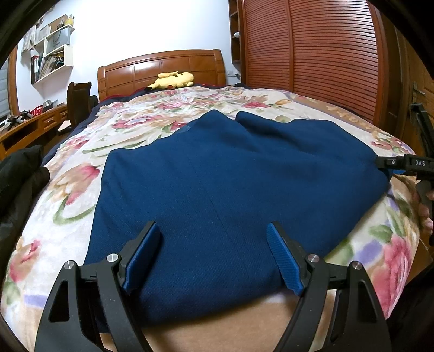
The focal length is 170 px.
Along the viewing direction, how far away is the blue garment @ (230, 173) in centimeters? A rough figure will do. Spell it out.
Eighteen centimetres
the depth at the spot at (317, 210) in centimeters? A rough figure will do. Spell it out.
Thirteen centimetres
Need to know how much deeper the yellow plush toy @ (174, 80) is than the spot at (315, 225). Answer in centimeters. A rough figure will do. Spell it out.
One hundred twelve centimetres
